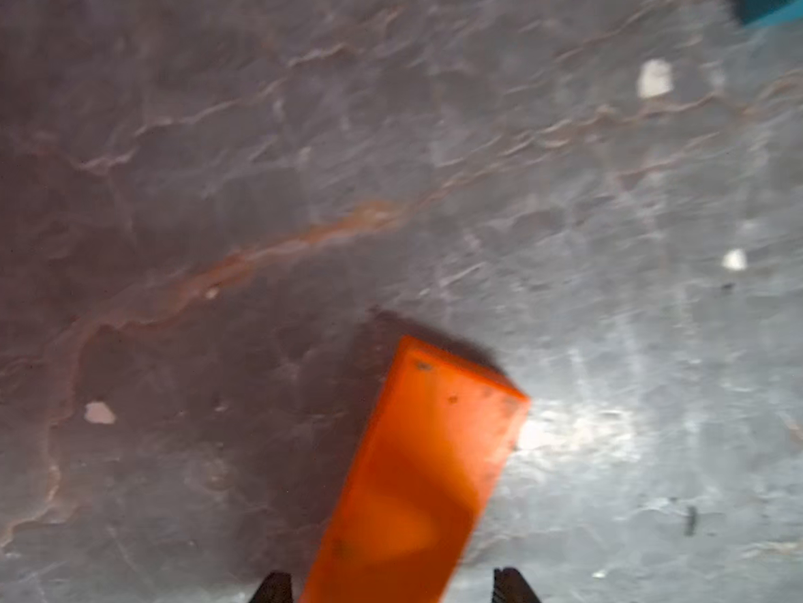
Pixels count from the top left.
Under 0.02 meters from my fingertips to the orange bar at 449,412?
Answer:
nope
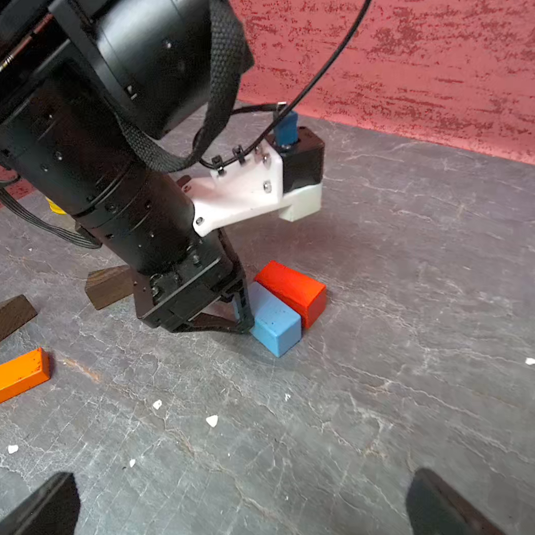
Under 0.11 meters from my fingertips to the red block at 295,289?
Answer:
nope
